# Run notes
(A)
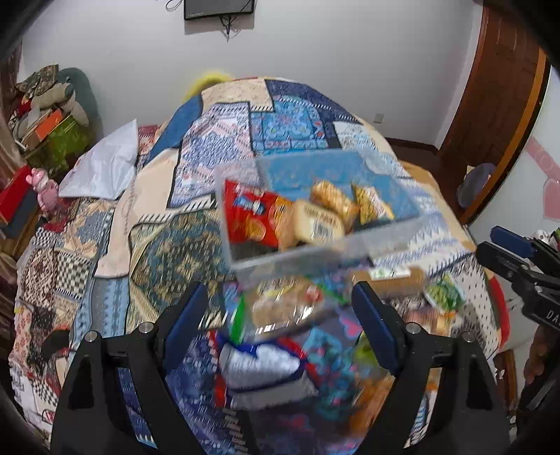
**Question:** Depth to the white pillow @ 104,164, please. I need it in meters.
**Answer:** 0.604

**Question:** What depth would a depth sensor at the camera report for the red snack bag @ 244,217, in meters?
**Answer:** 0.240

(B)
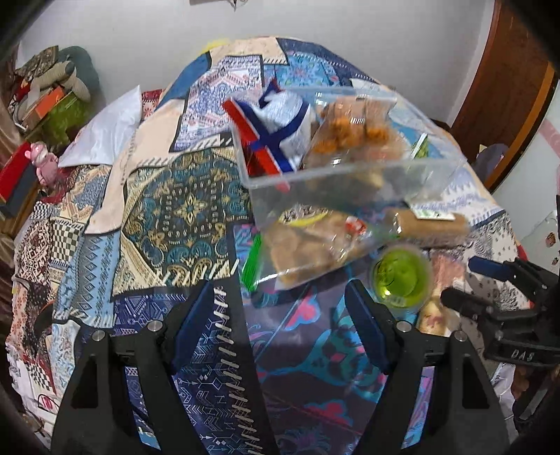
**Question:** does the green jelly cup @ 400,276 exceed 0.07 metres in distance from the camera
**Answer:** yes

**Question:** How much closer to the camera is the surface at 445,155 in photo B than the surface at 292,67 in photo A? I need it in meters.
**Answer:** 0.835

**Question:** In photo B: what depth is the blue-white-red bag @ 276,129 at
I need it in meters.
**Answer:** 0.159

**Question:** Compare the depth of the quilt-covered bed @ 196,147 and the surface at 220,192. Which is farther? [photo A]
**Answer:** quilt-covered bed @ 196,147

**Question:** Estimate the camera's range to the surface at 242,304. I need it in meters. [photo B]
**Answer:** 0.161

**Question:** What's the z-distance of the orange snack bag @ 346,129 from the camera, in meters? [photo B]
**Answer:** 0.139

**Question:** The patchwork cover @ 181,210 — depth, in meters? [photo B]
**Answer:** 0.219

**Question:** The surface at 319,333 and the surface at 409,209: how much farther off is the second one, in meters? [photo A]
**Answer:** 0.122

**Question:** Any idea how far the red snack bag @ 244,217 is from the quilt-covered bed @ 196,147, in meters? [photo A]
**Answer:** 0.314

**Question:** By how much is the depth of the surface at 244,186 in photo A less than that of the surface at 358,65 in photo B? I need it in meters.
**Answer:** 0.859

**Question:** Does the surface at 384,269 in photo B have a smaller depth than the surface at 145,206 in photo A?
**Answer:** yes

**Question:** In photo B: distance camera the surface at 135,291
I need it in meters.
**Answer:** 0.167

